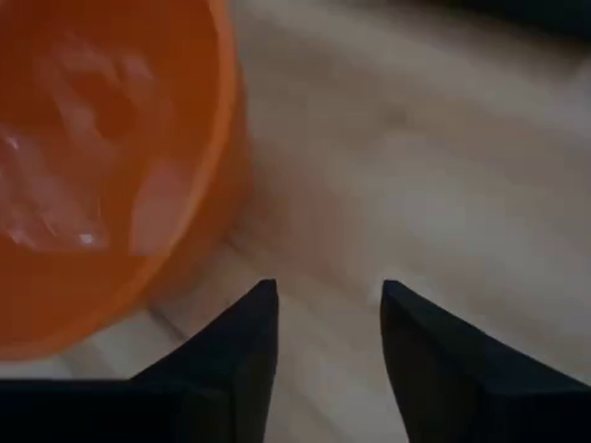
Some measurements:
Query: how far away is the spot at pixel (25, 355) from the camera in this shot
Use cm. Tell me briefly.
Result: Maybe 16.6 centimetres.
Query: What's the depth of the spot at pixel (388, 87) in this frame? Use cm. Tell me briefly.
Result: Roughly 23.0 centimetres.
Query: The spot at pixel (504, 303) and the spot at pixel (26, 223): which one is nearer to the camera? Tell me briefly.
Result: The spot at pixel (504, 303) is closest.
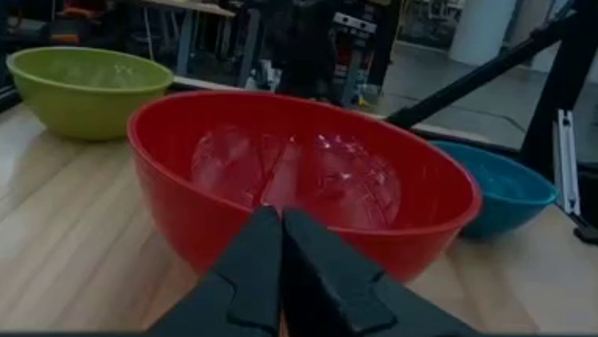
Query: how far away is the spot at pixel (387, 130) from the camera in this shot
Use cm. Tell me briefly.
Result: Maybe 45.9 centimetres.
Query: What's the depth of the spot at pixel (389, 243) in this frame? Use cm. Tell me briefly.
Result: Roughly 28.4 centimetres.
Query: The spot at pixel (446, 18) and the spot at pixel (210, 166): which one is nearer to the camera? Tell me briefly.
Result: The spot at pixel (210, 166) is closest.
